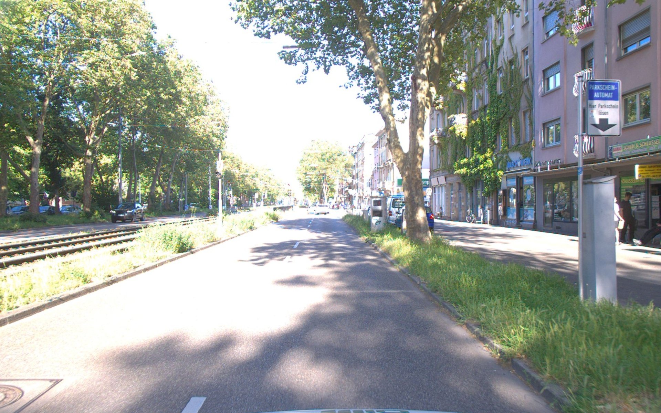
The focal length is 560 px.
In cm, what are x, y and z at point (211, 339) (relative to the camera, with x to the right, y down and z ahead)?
(-145, 152, 649)

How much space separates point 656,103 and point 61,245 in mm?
24293

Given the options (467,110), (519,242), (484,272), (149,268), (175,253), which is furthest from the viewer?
(467,110)

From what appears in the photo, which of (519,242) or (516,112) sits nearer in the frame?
(519,242)

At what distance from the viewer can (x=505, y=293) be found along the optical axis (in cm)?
763

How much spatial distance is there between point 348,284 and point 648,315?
6.08 m

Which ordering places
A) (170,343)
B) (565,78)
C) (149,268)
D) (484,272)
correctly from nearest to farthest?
1. (170,343)
2. (484,272)
3. (149,268)
4. (565,78)

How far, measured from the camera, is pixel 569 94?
28030mm

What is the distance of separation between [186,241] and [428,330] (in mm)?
10556

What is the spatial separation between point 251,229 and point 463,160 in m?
23.6

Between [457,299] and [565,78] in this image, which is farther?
[565,78]

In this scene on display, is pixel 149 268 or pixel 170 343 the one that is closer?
pixel 170 343

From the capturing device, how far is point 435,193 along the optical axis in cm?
5901

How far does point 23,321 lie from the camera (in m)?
7.02

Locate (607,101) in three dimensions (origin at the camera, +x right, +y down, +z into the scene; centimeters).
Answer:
(370, -132, 757)

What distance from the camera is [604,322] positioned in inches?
223

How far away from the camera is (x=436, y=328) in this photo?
7.10 m

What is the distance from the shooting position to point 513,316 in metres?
5.91

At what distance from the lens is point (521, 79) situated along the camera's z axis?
3474cm

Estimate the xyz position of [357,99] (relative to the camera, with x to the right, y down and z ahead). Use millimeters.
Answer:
(822, -3794, 21348)

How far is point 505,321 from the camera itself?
20.4ft

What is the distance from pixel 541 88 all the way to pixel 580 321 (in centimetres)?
2791

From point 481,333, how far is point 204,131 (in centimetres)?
6480
